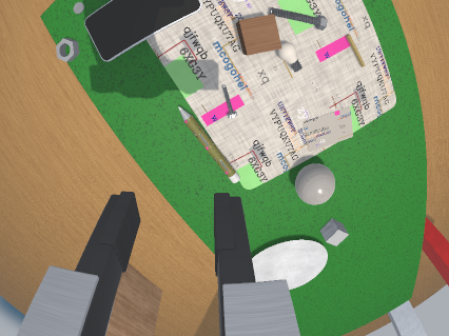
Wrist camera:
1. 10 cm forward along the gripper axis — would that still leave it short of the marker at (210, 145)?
Yes.
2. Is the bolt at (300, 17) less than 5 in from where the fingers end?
No.
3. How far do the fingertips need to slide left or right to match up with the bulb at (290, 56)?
The left-right offset of the bulb at (290, 56) with respect to the end effector is 12.6 cm right.
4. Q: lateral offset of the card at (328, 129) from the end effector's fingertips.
The left-right offset of the card at (328, 129) with respect to the end effector is 21.0 cm right.
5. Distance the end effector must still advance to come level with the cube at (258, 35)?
For the fingertips to be even with the cube at (258, 35), the arm must advance 18.6 cm.
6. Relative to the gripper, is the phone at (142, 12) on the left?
Yes.
